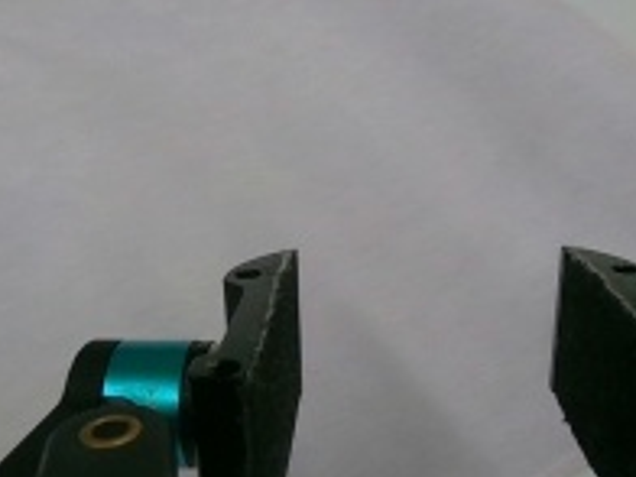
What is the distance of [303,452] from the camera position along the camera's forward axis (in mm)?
163

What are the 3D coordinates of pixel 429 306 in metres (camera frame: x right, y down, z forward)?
(0.029, 0.018, 0.181)

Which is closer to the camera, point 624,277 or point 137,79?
point 624,277

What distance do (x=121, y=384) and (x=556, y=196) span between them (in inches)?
5.91

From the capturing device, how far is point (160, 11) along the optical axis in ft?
0.829

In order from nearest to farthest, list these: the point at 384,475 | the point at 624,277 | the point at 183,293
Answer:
1. the point at 624,277
2. the point at 384,475
3. the point at 183,293

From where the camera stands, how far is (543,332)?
0.175 meters

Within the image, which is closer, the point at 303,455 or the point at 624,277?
the point at 624,277

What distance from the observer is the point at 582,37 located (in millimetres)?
231

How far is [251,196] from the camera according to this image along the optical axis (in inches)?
8.08

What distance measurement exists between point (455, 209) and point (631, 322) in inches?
4.66

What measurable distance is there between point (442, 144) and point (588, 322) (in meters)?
0.125

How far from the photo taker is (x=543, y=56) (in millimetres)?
227

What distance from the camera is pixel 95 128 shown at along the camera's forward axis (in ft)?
0.738

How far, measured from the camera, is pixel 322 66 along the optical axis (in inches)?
9.14

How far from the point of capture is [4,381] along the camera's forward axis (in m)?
0.179

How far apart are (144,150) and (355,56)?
74 millimetres

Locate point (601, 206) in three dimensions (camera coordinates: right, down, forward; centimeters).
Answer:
(8.0, -0.9, 19.4)

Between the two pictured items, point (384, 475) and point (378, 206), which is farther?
point (378, 206)

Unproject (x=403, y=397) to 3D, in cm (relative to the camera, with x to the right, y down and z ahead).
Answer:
(2.1, 3.9, 16.8)

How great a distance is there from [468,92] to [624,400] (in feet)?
0.508

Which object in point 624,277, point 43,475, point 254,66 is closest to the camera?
point 43,475
